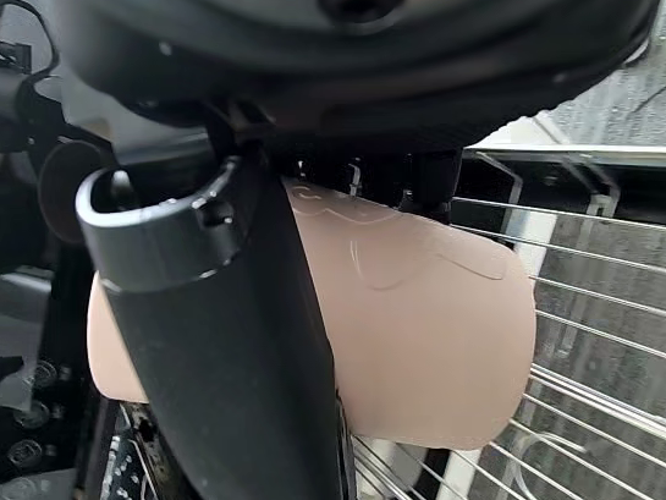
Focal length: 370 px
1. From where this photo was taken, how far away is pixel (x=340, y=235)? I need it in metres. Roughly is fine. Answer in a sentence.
Looking through the camera, pixel (x=340, y=235) is about 0.10 m away.
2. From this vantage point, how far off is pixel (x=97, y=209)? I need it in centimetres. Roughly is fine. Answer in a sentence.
Seen from the camera, pixel (x=97, y=209) lies at a depth of 6 cm.
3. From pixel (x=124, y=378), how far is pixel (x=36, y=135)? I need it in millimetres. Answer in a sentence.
Between pixel (x=124, y=378) and pixel (x=36, y=135), the distance is 160 mm.
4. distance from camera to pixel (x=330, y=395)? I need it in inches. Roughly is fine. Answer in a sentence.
Looking through the camera, pixel (x=330, y=395) is about 4 in away.
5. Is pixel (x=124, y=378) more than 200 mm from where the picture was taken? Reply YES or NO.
NO
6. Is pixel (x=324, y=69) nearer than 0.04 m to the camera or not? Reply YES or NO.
NO
